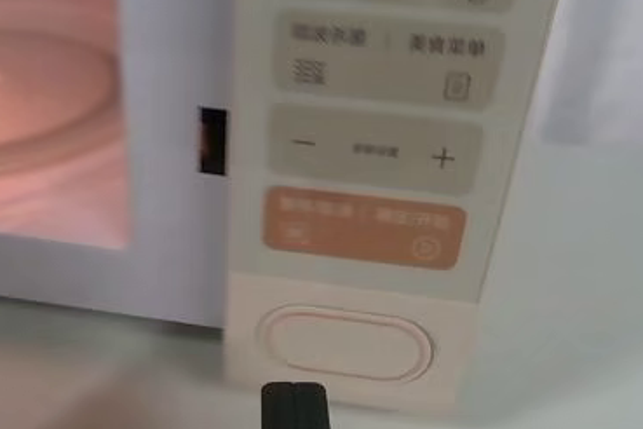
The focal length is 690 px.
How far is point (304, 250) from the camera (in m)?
0.212
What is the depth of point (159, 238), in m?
0.237
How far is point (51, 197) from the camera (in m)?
0.288
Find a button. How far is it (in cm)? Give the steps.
Location: (344, 347)
Endpoints: (263, 332), (430, 356)
Size in the image = sqrt((430 - 263)**2 + (356 - 332)**2) = 169 px
True size ~ 5.5 cm
Distance from the camera = focal length * true size / size in the image = 690 * 5.5 / 169 = 22.5 cm
